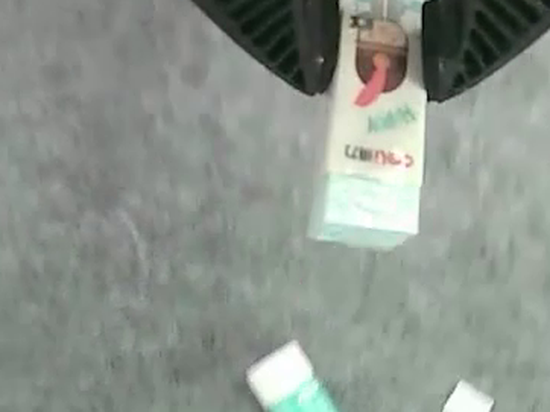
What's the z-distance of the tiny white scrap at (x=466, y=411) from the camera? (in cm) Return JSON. {"answer_cm": 23.8}
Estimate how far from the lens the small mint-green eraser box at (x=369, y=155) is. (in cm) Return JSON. {"answer_cm": 12.1}
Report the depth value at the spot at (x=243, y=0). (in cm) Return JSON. {"answer_cm": 10.7}
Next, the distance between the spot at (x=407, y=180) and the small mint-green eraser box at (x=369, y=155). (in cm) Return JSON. {"answer_cm": 0.8}
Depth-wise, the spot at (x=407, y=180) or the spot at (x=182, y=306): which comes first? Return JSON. {"answer": "spot at (x=407, y=180)"}
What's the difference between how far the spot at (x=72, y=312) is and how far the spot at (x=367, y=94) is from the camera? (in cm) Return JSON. {"answer_cm": 13.5}
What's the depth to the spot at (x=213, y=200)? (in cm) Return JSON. {"answer_cm": 25.8}
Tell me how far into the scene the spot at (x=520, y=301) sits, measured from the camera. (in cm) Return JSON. {"answer_cm": 24.1}
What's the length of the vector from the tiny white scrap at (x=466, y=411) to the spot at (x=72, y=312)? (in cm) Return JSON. {"answer_cm": 14.5}
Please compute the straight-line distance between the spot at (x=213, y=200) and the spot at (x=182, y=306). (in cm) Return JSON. {"answer_cm": 4.0}
